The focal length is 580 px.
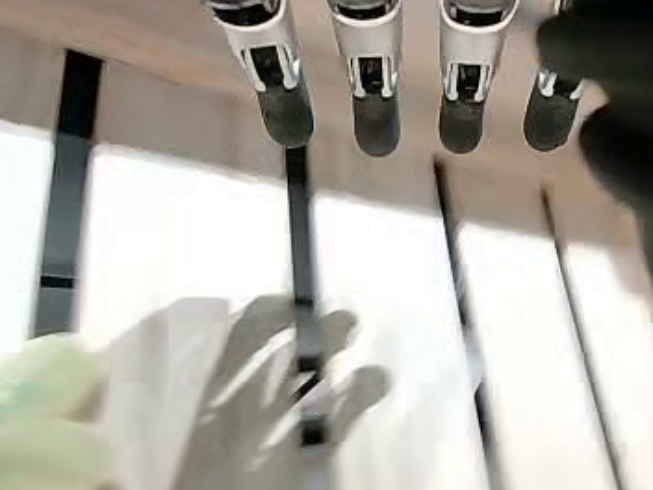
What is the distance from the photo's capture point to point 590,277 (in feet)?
0.828

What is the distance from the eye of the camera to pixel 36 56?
17.4 centimetres

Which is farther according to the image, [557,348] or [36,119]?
[557,348]

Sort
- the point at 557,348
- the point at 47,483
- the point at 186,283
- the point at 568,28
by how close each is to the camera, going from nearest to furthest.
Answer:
the point at 568,28 → the point at 47,483 → the point at 186,283 → the point at 557,348

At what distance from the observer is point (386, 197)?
214 mm

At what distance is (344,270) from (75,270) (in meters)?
0.076

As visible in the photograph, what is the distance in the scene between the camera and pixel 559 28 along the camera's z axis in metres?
0.058

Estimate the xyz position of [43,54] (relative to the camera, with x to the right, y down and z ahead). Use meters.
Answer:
(-0.075, -0.051, 0.175)

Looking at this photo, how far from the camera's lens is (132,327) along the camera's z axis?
0.506ft

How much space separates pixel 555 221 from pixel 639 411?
0.300 feet

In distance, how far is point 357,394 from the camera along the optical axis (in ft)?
0.576

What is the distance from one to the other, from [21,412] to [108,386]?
0.75 inches

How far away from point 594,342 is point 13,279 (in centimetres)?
20.9

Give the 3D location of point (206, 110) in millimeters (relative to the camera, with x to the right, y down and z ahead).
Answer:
(-37, -42, 193)

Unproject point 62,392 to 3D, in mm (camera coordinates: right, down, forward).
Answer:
(-57, 33, 139)

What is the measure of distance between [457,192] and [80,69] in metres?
0.136

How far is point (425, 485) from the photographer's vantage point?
174 millimetres

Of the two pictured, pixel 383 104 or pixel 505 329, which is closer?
pixel 383 104

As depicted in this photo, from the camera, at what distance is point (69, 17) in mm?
182

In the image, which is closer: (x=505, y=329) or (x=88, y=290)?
(x=88, y=290)

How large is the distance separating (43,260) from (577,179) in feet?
0.749

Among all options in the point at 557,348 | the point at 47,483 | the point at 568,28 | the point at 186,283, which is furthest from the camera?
the point at 557,348

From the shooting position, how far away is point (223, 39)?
202 millimetres
